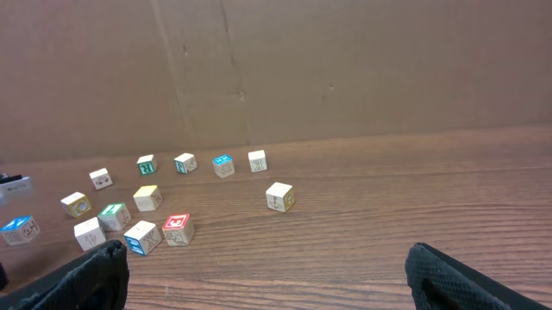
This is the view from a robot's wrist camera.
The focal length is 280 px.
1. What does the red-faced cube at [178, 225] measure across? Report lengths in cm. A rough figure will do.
Roughly 4 centimetres
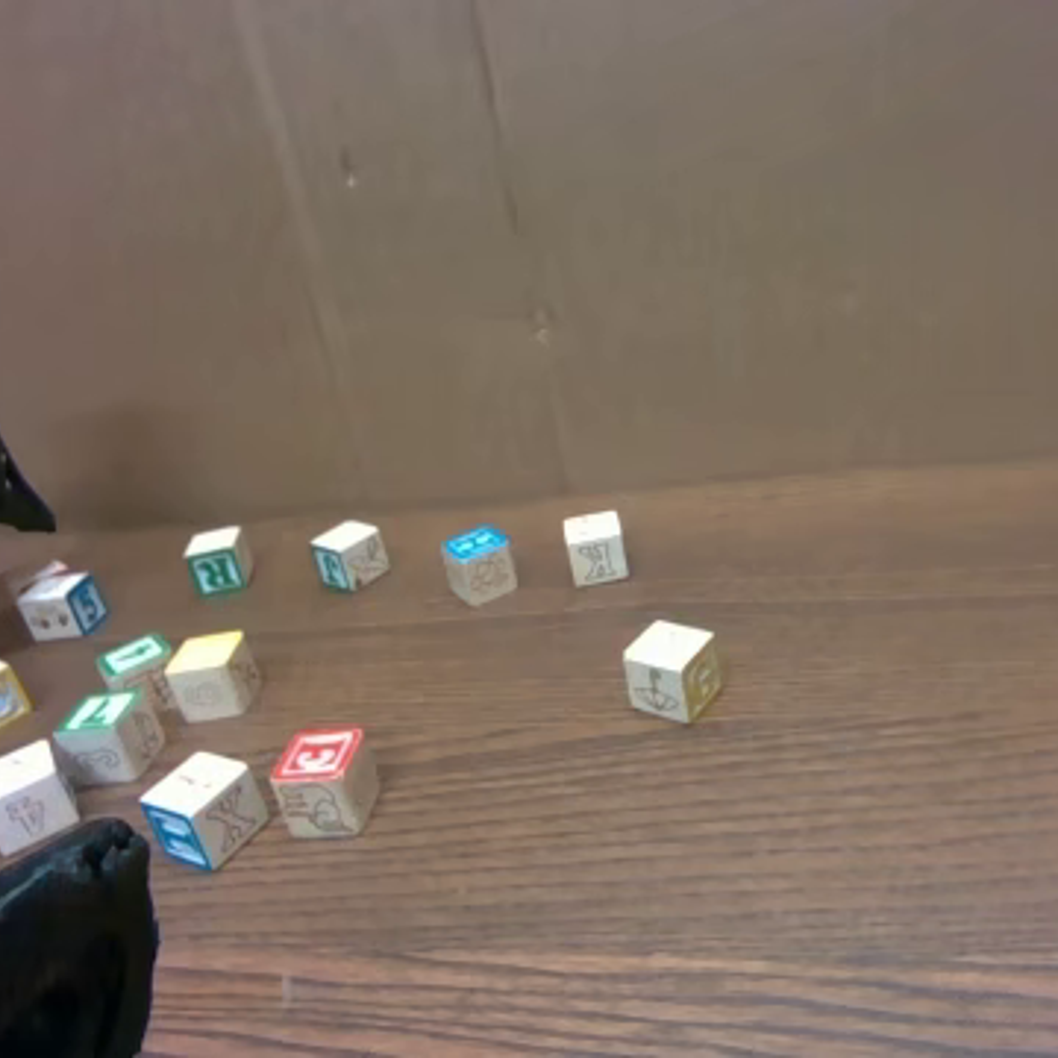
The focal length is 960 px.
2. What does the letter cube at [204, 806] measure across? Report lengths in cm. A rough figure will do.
Roughly 4 centimetres
